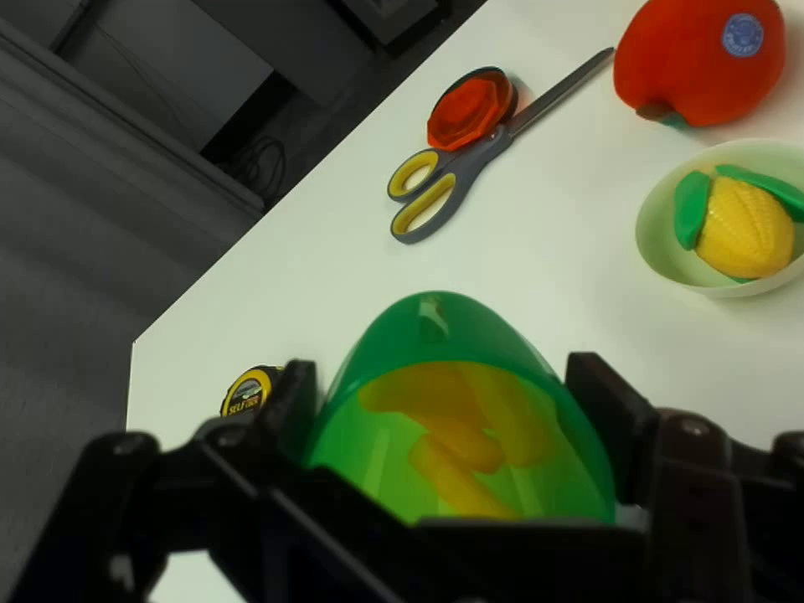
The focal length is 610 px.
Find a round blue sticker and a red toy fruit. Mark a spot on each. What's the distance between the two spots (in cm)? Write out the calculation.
Round blue sticker: at (744, 36), depth ≈ 30.2 cm
Red toy fruit: at (691, 67), depth ≈ 31.2 cm
Difference across the image ≈ 2.3 cm
Depth difference = 31.2 - 30.2 = 1.0 cm
Straight-line distance = √(difference across the image² + depth difference²) = √(2.3² + 1.0²) = 2.5 cm
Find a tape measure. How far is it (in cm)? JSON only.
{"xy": [247, 394], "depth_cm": 47.5}
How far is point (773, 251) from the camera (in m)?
0.252
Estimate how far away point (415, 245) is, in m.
0.492
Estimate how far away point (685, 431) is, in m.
0.112
